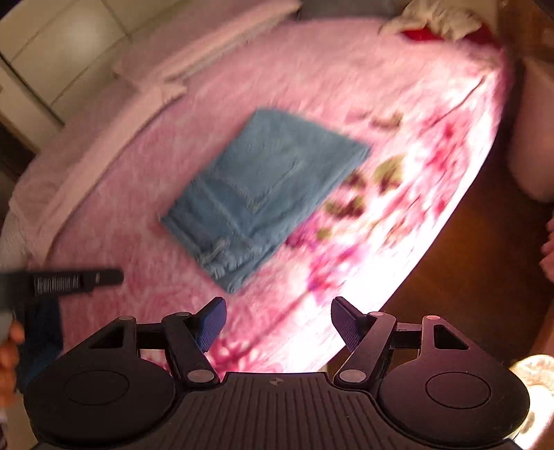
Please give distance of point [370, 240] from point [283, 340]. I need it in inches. About 7.6 inches.
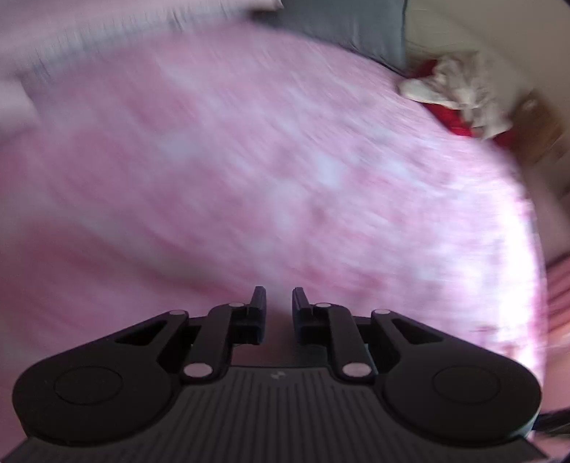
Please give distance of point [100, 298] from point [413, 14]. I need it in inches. About 38.1 inches.
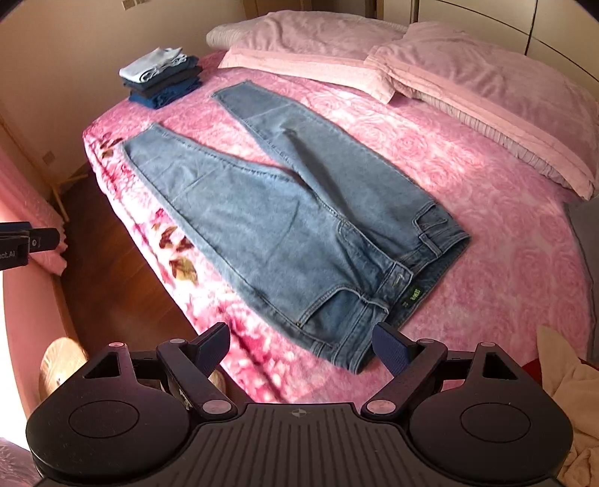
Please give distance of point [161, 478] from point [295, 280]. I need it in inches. About 16.5 inches.
